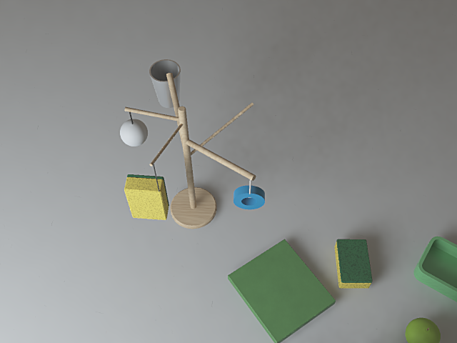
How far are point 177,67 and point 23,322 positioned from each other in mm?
663

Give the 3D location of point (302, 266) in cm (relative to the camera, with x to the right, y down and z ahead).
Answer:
(17.0, 21.9, 124.7)

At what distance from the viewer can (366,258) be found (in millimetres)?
1240

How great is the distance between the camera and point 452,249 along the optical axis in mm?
1264

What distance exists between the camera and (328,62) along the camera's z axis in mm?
1645

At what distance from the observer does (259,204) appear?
1.124m

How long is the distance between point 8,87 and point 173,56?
0.496 m

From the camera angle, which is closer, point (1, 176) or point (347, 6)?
point (1, 176)

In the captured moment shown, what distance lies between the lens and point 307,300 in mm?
1202

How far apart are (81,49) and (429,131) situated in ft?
3.492

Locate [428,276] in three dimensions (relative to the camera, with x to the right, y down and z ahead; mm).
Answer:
(446, 234, 1212)

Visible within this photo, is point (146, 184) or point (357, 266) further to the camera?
point (357, 266)

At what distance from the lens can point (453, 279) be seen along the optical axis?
1246 mm

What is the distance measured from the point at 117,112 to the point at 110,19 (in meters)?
0.400

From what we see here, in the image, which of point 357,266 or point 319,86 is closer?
point 357,266

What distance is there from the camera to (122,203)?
1371 millimetres

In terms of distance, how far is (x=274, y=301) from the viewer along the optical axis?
1202mm
